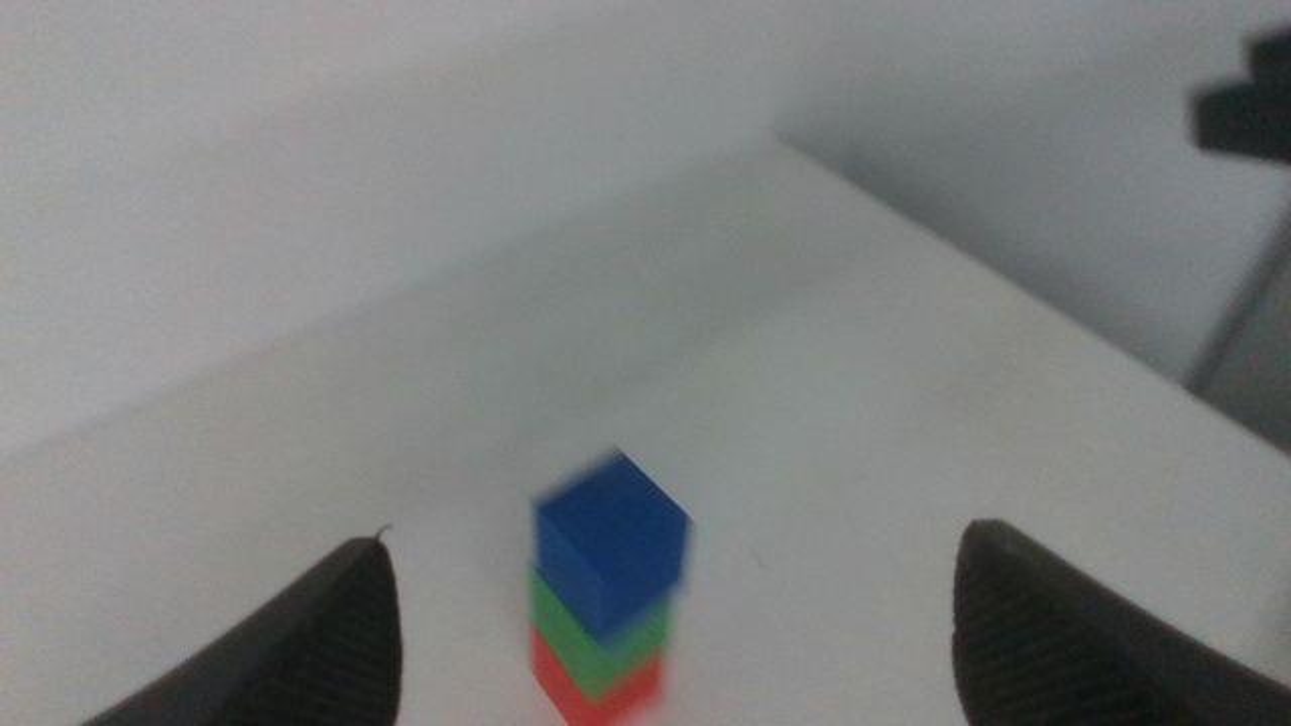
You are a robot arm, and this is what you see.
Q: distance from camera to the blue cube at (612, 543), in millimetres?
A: 393 millimetres
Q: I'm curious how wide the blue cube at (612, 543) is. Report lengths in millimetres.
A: 70 millimetres
